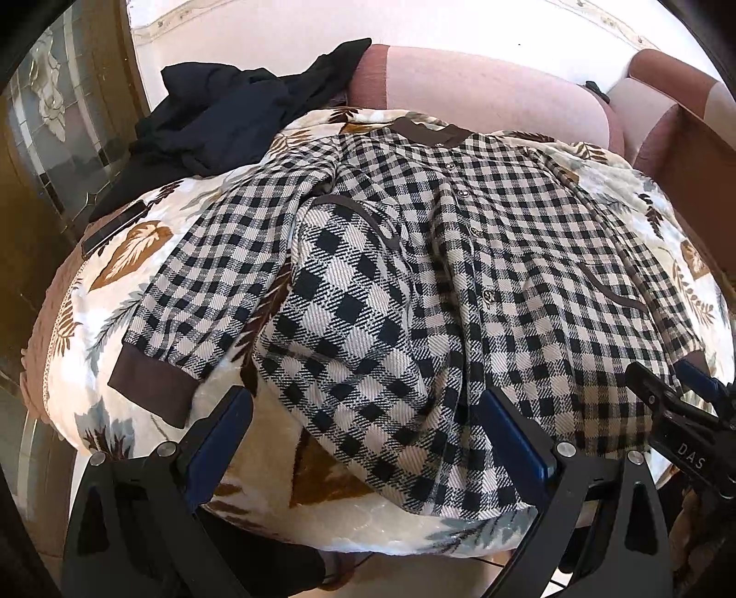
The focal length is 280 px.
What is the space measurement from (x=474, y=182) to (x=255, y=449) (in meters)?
0.433

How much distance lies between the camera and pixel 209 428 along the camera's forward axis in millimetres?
77

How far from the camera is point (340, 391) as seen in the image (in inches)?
6.68

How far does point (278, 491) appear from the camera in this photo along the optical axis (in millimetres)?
150

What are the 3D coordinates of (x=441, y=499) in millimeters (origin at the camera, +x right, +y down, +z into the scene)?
(42, 108, 128)

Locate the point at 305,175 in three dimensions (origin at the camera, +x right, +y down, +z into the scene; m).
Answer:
(-0.071, -0.154, 0.301)

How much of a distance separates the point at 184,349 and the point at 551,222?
0.454 metres

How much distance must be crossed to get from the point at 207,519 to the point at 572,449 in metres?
0.211

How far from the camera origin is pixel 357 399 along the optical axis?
0.548 feet

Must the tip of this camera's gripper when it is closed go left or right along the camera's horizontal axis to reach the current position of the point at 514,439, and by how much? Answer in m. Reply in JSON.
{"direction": "right", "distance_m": 0.052}

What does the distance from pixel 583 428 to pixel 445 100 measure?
2.246 ft

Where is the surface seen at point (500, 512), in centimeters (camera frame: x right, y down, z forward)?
(7.8, 12.0, 11.9)

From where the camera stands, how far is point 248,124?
0.402 meters

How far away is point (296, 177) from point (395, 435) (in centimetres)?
28.6

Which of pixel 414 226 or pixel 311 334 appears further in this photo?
pixel 414 226

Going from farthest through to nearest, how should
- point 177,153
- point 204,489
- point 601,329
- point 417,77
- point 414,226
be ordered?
1. point 417,77
2. point 177,153
3. point 414,226
4. point 601,329
5. point 204,489

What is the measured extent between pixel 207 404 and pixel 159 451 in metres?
0.133

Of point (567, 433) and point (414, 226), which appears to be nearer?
point (567, 433)

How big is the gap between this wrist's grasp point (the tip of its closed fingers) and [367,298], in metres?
0.050

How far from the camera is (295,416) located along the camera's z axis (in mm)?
178

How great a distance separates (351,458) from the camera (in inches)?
6.10

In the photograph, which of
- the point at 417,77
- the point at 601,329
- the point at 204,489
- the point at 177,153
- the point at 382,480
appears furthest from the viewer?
the point at 417,77

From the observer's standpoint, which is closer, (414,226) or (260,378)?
(260,378)

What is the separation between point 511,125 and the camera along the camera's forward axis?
1.712 feet

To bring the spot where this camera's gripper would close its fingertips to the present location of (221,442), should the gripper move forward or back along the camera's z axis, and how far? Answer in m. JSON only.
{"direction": "back", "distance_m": 0.051}

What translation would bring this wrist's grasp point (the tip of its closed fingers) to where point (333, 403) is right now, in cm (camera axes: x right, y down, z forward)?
(-2.1, 2.6, 3.8)

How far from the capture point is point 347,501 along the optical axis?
0.148 m
